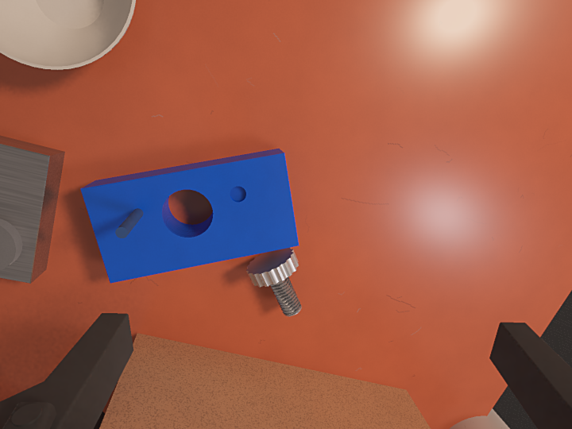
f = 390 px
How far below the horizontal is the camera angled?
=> 72 deg
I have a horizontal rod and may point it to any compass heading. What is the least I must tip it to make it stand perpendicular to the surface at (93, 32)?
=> 45 deg
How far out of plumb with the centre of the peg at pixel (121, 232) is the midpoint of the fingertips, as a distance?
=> 8.2 centimeters
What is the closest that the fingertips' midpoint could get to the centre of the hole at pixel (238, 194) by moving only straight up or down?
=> 1.6 centimeters
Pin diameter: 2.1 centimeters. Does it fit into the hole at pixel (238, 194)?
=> No
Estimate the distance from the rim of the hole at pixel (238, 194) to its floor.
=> 0.4 centimeters
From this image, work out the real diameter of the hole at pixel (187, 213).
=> 3.4 centimeters
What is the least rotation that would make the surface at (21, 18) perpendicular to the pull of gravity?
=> 47 deg
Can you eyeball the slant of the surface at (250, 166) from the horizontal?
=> 0 deg
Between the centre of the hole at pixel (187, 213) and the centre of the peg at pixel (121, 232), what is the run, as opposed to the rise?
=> 3.2 centimeters
